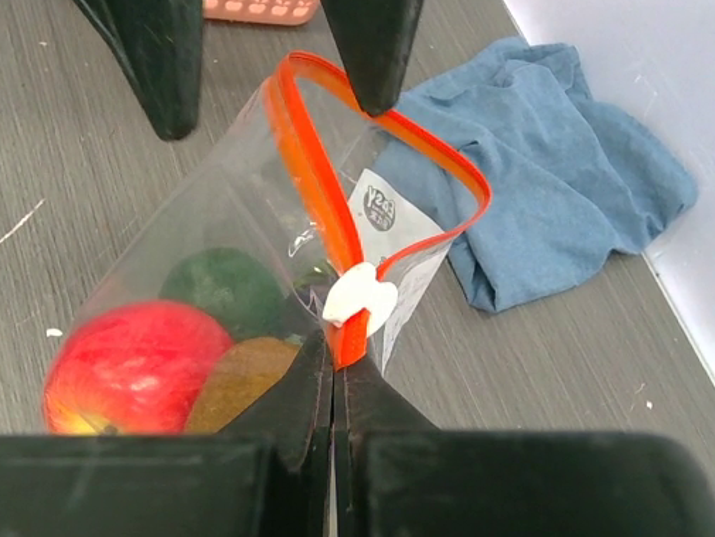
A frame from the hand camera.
Q: Work out how far the zipper at [315, 172] is from the camera's viewpoint.
A: About 14.4 cm
Q: Between the spot at pixel [548, 217] and the white slider at [360, 299], what's the distance?
A: About 47.5 cm
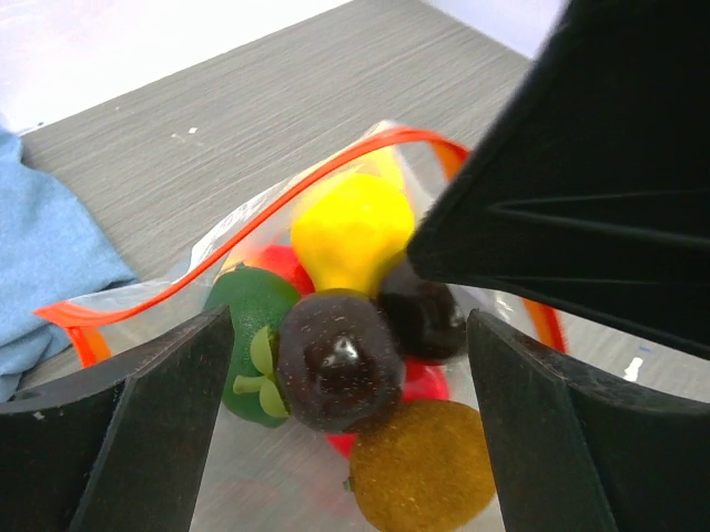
Q: Work out how far the food at [337, 354] is from the camera's viewpoint.
A: About 16.8 cm
Q: Between the spot at pixel [488, 411] and the food at [337, 354], what's the distance?
A: About 6.3 cm
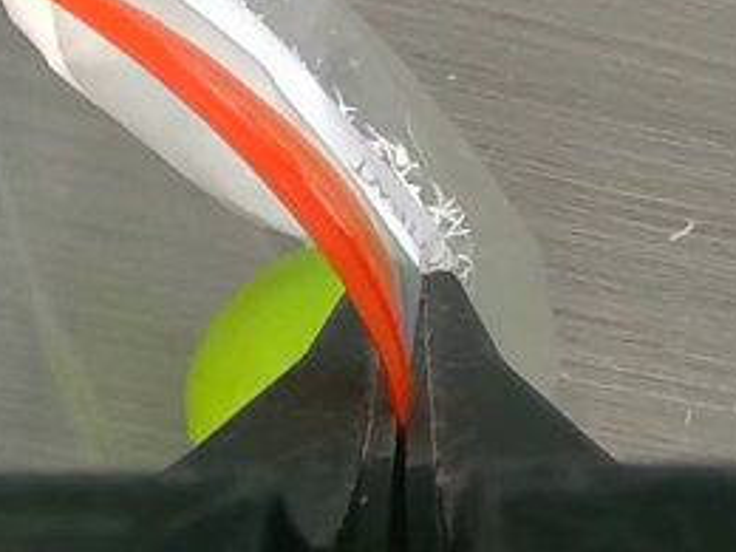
Q: Work out how far the spot at pixel [117, 525] is from the camera's viewpoint.
A: About 3.5 cm
Q: Between the spot at pixel [610, 349] and the spot at pixel [604, 256], what's the distance?
A: About 3.4 cm
